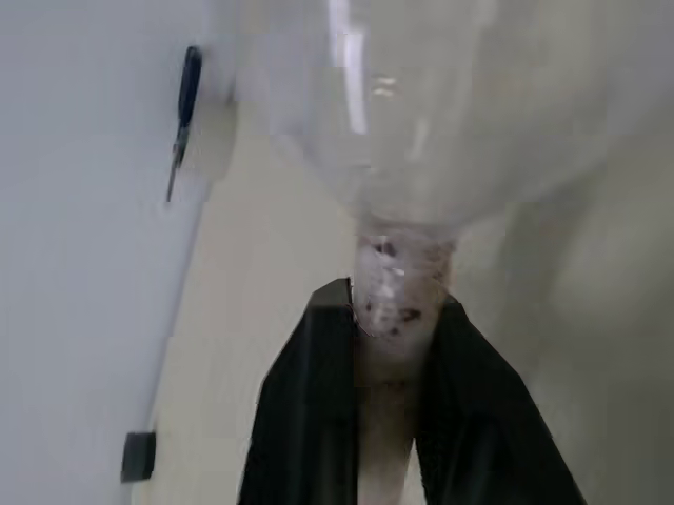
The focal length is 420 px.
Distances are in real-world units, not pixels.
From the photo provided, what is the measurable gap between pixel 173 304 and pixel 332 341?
21.88 inches

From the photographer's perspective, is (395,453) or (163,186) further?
(163,186)

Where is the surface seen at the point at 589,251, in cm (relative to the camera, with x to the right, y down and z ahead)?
(6.0, -0.1, 9.5)

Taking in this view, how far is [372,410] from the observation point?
0.071 metres

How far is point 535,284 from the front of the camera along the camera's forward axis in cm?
10.3

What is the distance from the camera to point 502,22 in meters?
0.134

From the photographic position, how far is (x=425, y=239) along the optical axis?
0.065m

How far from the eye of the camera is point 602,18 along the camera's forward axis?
4.76 inches

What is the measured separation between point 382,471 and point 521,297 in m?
0.056

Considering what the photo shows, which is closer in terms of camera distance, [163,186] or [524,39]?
[524,39]

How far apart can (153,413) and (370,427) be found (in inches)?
23.53

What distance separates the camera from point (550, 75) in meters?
0.123

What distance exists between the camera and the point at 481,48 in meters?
0.134

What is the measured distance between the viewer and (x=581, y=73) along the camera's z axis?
12.0 centimetres

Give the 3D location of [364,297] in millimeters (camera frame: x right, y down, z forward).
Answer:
(6, 7, 68)

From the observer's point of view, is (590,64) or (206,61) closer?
(590,64)
